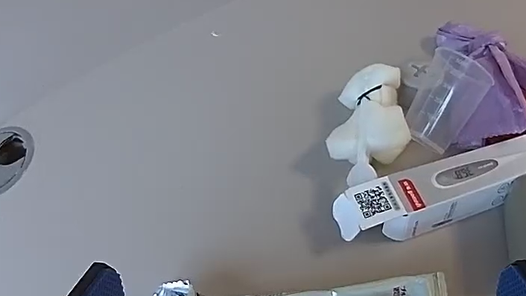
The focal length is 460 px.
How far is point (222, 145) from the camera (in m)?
0.288
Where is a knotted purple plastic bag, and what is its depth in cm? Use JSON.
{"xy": [503, 114], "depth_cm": 26.3}
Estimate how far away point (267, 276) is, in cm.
23.0
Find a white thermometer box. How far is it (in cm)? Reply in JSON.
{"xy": [416, 201], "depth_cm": 23.2}
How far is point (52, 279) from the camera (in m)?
0.220
